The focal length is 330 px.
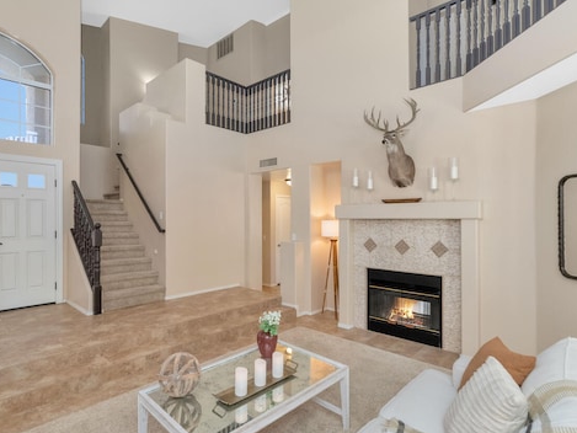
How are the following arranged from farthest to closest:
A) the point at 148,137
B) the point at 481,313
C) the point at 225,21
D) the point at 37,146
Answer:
the point at 225,21, the point at 148,137, the point at 37,146, the point at 481,313

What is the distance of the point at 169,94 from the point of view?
6119mm

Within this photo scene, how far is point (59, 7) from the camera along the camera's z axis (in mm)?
5034

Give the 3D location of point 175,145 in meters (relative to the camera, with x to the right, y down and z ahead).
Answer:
(-1.97, -1.21, 5.55)

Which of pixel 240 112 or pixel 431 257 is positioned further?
pixel 240 112

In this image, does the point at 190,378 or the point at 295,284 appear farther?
the point at 295,284

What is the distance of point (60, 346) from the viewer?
10.8 feet

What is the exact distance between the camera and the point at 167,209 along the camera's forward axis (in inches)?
214

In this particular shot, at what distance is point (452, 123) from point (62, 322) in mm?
5554

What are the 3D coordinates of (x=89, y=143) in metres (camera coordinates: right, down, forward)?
(-5.00, -1.82, 7.89)

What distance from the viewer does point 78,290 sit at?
469 cm

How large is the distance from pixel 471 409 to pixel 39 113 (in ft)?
20.8

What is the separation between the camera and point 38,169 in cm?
480

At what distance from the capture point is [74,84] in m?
5.18

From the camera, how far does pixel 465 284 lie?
4085 mm

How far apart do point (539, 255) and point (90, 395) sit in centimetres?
482

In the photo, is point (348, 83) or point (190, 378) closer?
point (190, 378)

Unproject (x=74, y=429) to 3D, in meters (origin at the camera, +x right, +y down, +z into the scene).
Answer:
(-1.70, 1.69, 2.45)

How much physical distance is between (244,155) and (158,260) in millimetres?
2660

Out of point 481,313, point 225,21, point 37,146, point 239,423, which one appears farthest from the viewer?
point 225,21

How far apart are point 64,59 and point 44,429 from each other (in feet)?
17.2

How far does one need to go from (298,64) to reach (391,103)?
6.53 ft

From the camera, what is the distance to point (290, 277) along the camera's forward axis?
18.6 feet
